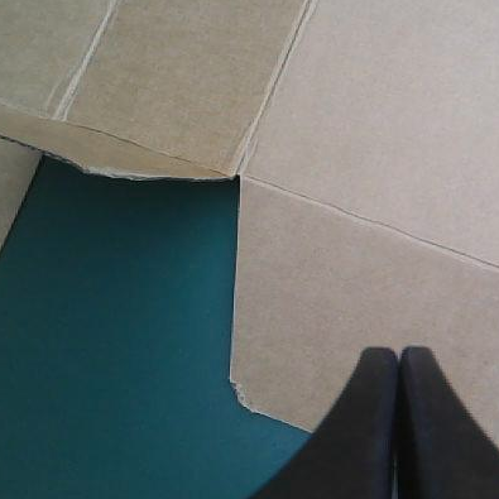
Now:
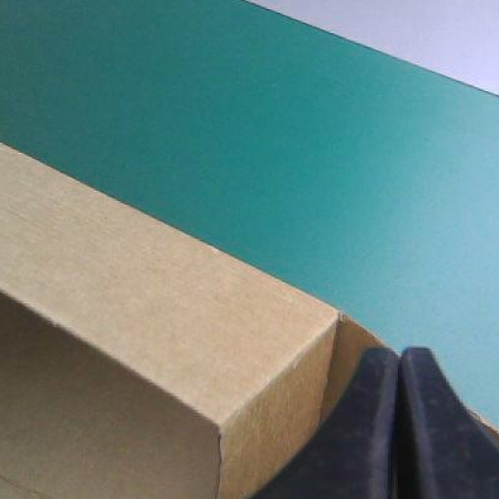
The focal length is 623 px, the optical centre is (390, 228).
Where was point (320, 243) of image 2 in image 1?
out of view
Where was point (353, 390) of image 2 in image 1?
on the gripper
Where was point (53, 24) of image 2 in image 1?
out of view
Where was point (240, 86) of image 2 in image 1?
out of view
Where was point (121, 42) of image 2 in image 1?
out of view
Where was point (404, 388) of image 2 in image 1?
on the gripper
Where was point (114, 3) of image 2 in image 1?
out of view
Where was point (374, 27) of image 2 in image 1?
out of view
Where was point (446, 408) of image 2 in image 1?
on the gripper
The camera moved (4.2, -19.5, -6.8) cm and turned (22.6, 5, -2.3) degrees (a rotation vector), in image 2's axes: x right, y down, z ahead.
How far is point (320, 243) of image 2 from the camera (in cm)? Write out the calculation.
In image 1: out of view, so can't triangulate
Depth by eye ≈ 51.4 cm
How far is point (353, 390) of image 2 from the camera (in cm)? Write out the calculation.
In image 1: it moves with the camera, so can't triangulate
Depth by eye ≈ 9.9 cm
